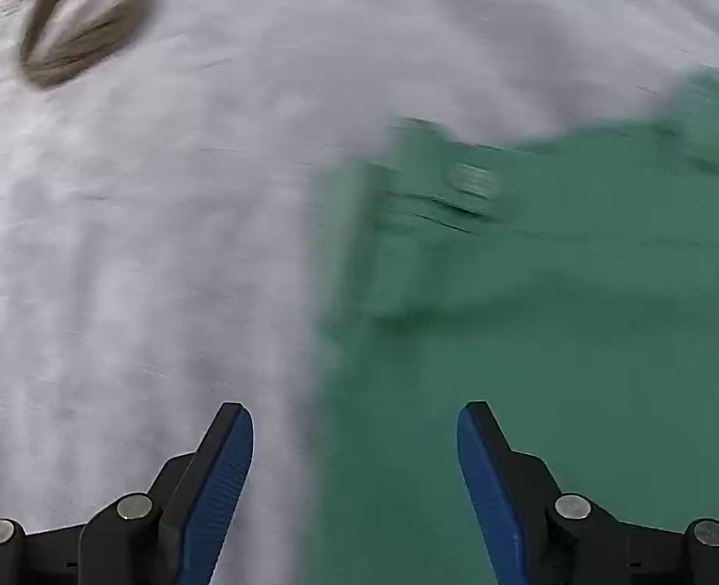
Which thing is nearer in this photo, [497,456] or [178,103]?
[497,456]

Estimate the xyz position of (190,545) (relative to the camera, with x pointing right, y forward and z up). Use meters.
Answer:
(-0.029, 0.072, -0.044)

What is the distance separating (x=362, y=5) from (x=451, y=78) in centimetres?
9.5

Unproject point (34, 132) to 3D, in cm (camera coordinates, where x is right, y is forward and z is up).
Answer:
(-24.0, 28.4, 11.8)

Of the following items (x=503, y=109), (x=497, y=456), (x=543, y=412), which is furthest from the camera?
(x=503, y=109)

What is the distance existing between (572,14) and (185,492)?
36.1 cm

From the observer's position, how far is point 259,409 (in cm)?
20.1

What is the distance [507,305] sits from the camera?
0.628ft

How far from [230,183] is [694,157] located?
25.7 cm

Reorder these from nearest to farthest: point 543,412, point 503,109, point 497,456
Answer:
point 497,456
point 543,412
point 503,109

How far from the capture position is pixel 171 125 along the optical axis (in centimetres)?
26.8

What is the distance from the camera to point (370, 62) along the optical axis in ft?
0.89

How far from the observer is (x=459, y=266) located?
7.83 inches

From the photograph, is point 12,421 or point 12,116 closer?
point 12,421

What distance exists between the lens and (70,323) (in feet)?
0.73

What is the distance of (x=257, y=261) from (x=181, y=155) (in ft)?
0.29

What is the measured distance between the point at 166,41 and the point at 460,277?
27.8 cm

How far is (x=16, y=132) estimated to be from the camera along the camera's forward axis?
0.939 feet

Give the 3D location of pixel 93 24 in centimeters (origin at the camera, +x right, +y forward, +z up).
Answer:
(-23.0, 32.5, 23.2)

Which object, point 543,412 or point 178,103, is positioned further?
point 178,103

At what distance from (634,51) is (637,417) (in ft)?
0.82

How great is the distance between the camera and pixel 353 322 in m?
0.20

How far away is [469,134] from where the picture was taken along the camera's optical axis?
9.54 inches
